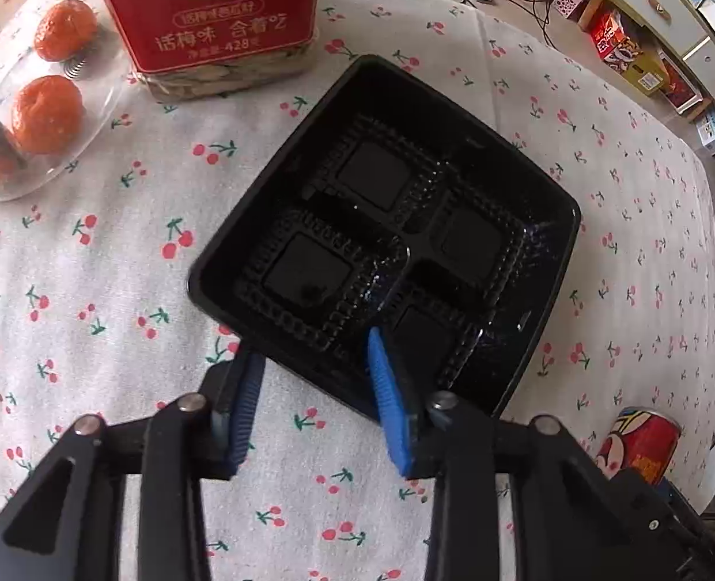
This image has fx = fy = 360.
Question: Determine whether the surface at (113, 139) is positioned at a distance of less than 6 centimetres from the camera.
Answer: No

